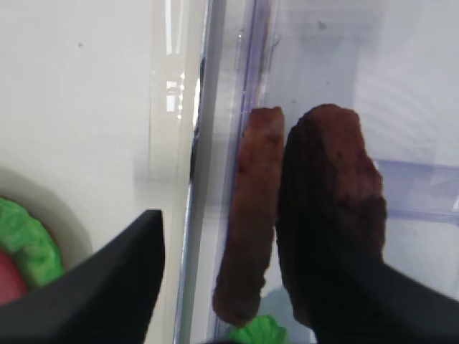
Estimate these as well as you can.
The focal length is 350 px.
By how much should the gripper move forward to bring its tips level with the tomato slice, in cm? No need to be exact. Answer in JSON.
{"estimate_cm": 3}
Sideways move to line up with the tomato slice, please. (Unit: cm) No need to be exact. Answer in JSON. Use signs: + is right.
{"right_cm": -10}
